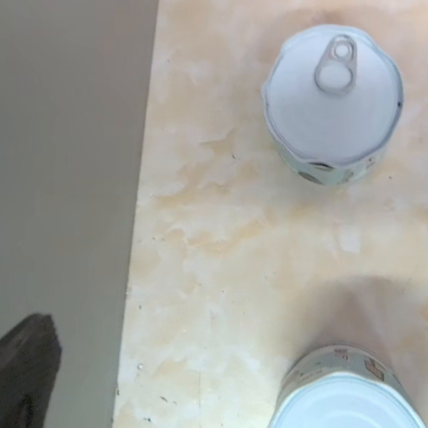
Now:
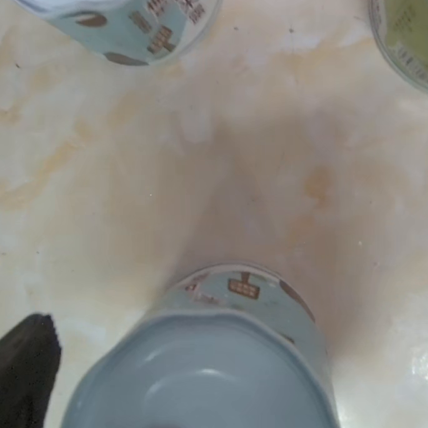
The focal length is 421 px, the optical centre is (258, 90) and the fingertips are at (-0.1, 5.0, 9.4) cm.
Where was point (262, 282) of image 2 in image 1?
[383, 370]
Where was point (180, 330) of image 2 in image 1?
[351, 385]
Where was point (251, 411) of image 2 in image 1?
out of view
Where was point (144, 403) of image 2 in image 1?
[320, 423]
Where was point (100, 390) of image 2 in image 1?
[293, 408]
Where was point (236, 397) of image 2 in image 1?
out of view
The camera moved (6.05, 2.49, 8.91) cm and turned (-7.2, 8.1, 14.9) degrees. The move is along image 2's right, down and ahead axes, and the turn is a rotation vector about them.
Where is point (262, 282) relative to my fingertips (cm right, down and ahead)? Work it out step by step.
Match in image 1: (383, 370)
Lens distortion: small
Corrected for the turn = (383, 370) rotated by (7.2, -8.1, -14.9) degrees = (369, 262)
Disparity in x = 369 − 262 = 107 px
Pixels from centre = 369 − 258 = 111 px
Depth = (focal length × move right − pixels from centre × move ahead) ÷ disparity = (421 × 6.05 − 111 × 8.91) ÷ 107 = (2547.05 − 989.01) ÷ 107 = 1558.04 ÷ 107 = 14.6 cm
Right of the camera ≈ 0.1 cm
Down from the camera ≈ 6.3 cm
From the fingertips = (right, down, depth) − fingertips = (0.1, 6.3, 14.6) − (-0.1, 5.0, 9.4) = (0.2, 1.3, 5.2) cm
Is that point where the fingertips would close? no
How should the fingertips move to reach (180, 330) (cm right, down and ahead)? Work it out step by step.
Match in image 1: (351, 385)
Lens distortion: small
Corrected for the turn = (351, 385) rotated by (7.2, -8.1, -14.9) degrees = (345, 283)
Disparity in x = 345 − 180 = 165 px
Pixels from centre = 345 − 258 = 87 px
Depth = (focal length × move right − pixels from centre × move ahead) ÷ disparity = (421 × 6.05 − 87 × 8.91) ÷ 165 = (2547.05 − 775.17) ÷ 165 = 1771.88 ÷ 165 = 10.7 cm
Right of the camera ≈ -2.0 cm
Down from the camera ≈ 5.7 cm
From the fingertips = (right, down, depth) − fingertips = (-2.0, 5.7, 10.7) − (-0.1, 5.0, 9.4) = (-1.9, 0.7, 1.3) cm
Is that point where the fingertips would close? maybe
